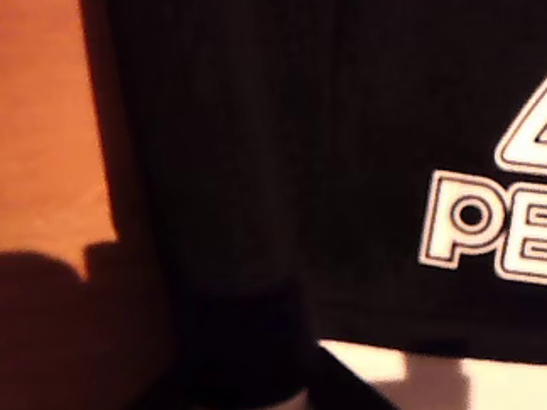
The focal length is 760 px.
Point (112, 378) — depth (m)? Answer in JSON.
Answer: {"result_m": 0.130}
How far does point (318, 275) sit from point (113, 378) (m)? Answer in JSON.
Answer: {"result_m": 0.039}
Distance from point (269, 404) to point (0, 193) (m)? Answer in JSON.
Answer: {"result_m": 0.053}
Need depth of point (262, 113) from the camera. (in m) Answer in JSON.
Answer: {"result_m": 0.120}
